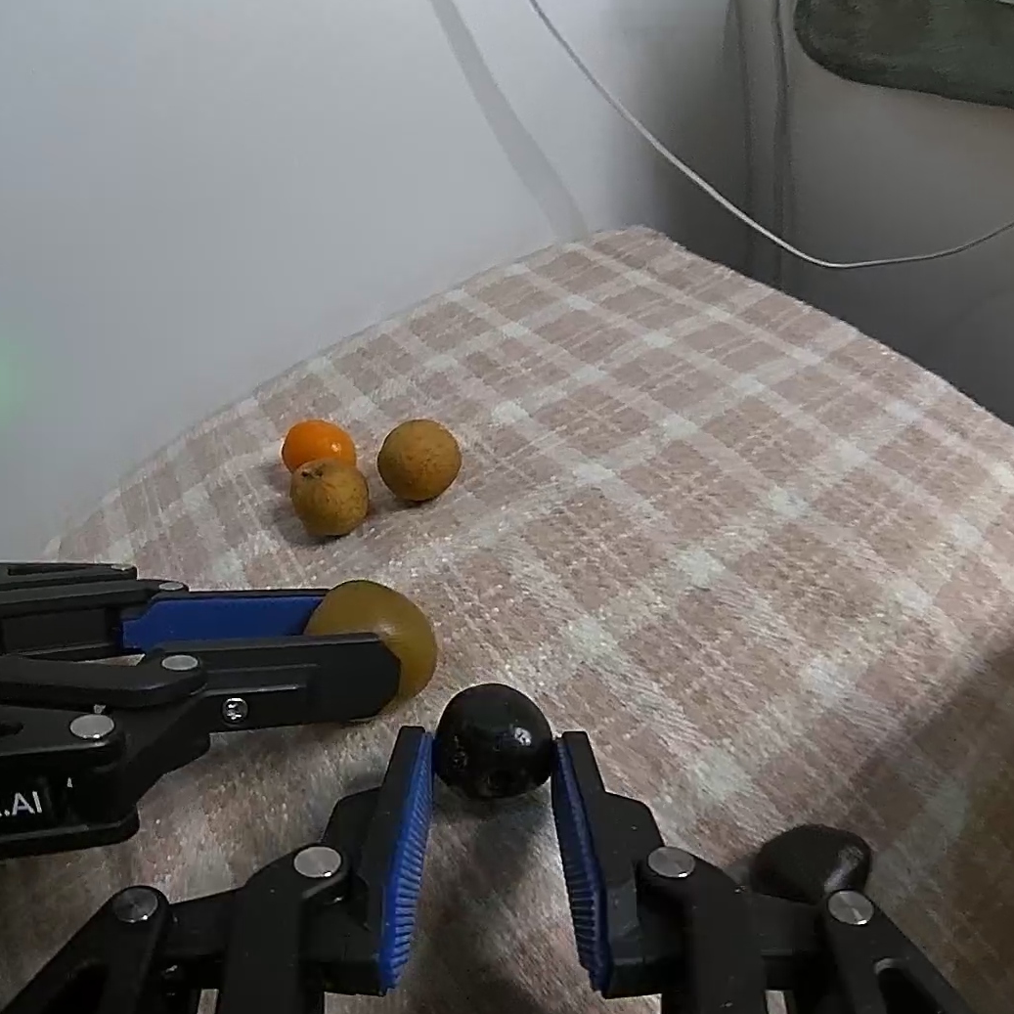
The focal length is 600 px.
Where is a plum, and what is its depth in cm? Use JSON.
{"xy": [493, 742], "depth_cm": 11.5}
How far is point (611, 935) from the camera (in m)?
0.067
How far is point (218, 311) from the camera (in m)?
0.238
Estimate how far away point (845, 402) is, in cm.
18.8
